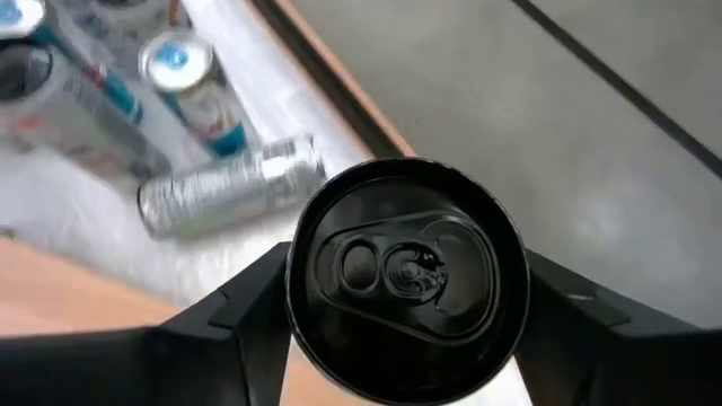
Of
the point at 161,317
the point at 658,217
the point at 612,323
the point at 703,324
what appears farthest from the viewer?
the point at 658,217

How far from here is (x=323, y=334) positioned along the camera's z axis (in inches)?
3.12

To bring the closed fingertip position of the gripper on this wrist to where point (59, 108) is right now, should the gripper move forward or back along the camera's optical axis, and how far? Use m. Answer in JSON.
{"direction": "forward", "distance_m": 0.122}

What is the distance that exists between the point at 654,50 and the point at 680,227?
0.76 m

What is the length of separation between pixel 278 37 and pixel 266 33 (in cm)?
1.6

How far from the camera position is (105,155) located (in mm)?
280

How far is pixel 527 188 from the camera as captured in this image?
1266 mm

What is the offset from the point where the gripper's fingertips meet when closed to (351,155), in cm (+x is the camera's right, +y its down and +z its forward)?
(-1.9, -6.6, 27.0)

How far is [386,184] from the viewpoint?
8.9 centimetres

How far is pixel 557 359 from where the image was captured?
0.243 ft

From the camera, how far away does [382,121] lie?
1.240 ft

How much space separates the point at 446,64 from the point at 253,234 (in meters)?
1.32

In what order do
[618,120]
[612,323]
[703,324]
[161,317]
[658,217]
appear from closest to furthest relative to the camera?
[612,323], [161,317], [703,324], [658,217], [618,120]

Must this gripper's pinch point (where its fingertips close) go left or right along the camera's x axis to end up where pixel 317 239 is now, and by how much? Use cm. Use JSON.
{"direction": "left", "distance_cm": 2.0}

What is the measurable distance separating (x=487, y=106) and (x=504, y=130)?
115 millimetres

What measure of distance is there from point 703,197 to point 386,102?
3.813 feet

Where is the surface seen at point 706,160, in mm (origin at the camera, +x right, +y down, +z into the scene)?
(1259, -144, 1305)

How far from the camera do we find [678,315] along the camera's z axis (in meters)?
1.12

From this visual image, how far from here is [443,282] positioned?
0.08 m

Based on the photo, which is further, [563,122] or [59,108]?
[563,122]

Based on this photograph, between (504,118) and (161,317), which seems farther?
(504,118)

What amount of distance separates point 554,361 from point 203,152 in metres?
0.38

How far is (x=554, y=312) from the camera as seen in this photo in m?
0.07

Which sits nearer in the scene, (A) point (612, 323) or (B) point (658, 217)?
(A) point (612, 323)

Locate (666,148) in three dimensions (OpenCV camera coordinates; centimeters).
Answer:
(112.7, -19.2, 132.1)

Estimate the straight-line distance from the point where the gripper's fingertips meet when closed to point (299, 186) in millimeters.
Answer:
219

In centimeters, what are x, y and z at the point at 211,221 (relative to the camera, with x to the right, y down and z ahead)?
(-12.7, 1.8, 31.3)
